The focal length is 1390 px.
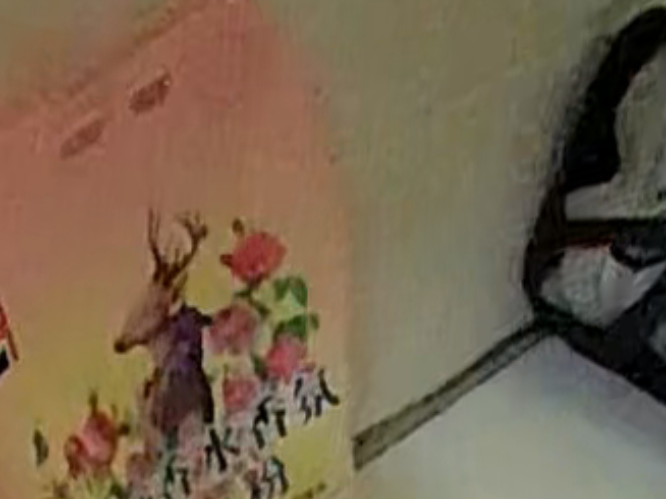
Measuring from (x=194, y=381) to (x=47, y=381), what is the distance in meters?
0.105

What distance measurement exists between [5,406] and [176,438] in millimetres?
125

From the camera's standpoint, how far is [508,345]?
1.085 m

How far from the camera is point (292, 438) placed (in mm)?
847

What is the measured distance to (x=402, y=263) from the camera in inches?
40.67

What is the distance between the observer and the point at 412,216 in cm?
101.6

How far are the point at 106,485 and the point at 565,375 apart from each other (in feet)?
1.444

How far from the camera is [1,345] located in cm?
67.7

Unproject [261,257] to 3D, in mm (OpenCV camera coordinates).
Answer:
(-41, 5, 808)

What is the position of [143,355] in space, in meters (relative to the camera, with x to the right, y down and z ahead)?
(-0.105, 0.059, 0.771)

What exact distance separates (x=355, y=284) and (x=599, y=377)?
0.656ft

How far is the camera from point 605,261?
103.1 centimetres

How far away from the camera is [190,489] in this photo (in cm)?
80.8

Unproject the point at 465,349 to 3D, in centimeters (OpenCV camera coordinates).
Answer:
(10.4, 7.8, 109.4)

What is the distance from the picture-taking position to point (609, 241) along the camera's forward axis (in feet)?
3.371

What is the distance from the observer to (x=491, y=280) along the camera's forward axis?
1121mm

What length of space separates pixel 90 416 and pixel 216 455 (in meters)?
0.104
